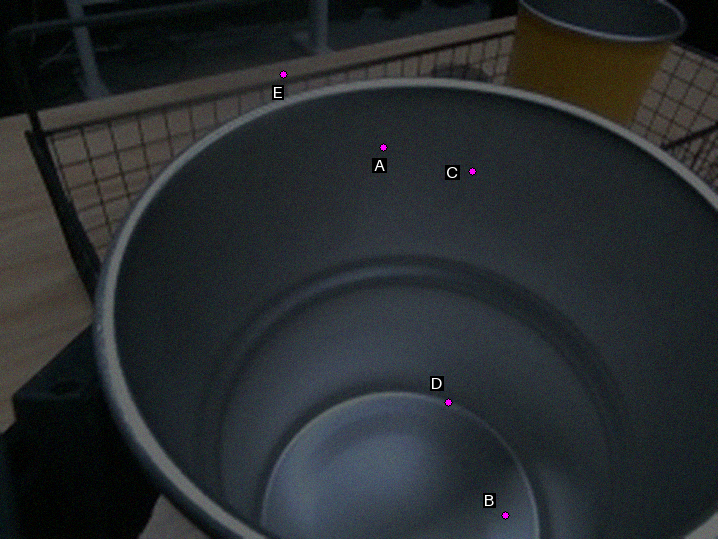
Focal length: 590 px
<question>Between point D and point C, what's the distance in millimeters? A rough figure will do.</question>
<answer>62</answer>
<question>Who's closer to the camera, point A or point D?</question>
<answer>point A</answer>
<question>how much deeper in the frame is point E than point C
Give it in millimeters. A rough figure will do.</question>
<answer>381</answer>
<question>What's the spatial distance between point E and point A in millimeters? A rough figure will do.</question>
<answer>412</answer>
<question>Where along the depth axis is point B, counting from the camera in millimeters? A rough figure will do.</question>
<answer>115</answer>
